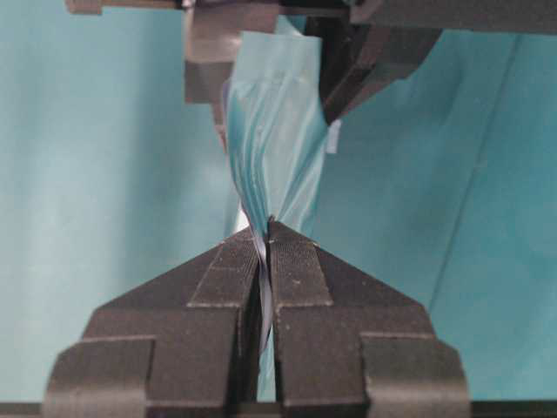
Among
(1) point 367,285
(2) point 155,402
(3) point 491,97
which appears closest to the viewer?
(2) point 155,402

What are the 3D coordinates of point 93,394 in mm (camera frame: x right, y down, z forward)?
(-25, 24, 78)

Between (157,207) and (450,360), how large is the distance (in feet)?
0.77

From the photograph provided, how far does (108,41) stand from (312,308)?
0.693ft

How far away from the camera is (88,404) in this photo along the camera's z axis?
3.07 inches

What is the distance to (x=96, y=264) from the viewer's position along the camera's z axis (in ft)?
1.00

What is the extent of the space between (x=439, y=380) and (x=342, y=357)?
1.4cm

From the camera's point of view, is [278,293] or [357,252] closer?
[278,293]

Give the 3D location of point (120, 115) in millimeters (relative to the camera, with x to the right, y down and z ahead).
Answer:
(-75, -49, 275)

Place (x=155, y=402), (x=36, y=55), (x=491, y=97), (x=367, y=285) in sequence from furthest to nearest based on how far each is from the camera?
(x=491, y=97) → (x=36, y=55) → (x=367, y=285) → (x=155, y=402)

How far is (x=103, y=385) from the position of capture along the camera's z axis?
3.07 inches

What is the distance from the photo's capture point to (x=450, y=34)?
0.28 m

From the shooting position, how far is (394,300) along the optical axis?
0.09 m

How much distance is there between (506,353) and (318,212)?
17.2cm

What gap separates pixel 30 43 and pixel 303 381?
0.23 metres

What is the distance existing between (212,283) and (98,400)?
31 millimetres

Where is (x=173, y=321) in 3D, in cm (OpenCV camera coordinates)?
(-1.6, 1.6, 8.7)

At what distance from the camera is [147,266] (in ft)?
1.01

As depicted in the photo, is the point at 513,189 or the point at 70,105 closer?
the point at 70,105

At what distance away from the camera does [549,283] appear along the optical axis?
358 millimetres

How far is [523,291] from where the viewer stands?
357mm

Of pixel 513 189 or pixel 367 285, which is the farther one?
pixel 513 189

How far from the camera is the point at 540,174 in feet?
1.07
